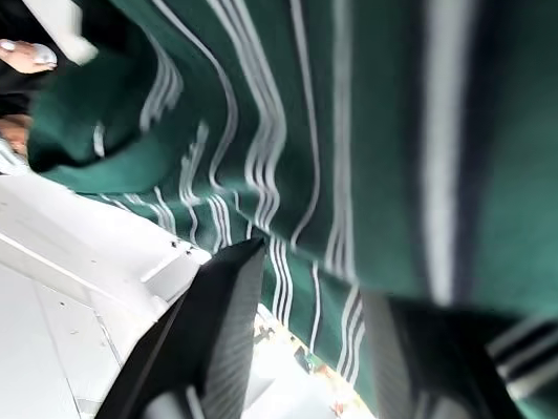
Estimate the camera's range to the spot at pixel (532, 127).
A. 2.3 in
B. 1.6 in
A
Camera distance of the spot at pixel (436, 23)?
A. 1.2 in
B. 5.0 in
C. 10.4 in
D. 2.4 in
D
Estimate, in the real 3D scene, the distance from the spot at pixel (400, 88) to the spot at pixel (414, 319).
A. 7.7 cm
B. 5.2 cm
B
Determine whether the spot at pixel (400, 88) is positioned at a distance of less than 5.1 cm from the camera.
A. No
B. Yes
A
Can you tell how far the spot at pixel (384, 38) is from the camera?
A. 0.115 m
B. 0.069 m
B
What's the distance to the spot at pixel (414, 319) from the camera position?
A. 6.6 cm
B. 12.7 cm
A
